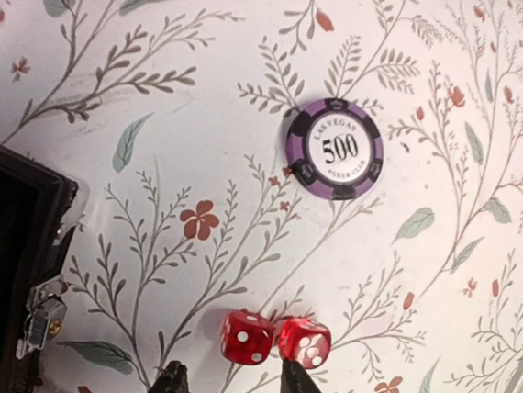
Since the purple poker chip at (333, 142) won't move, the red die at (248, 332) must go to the right in the image to meet it.
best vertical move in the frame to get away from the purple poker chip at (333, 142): down
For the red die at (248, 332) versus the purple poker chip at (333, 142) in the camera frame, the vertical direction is down.
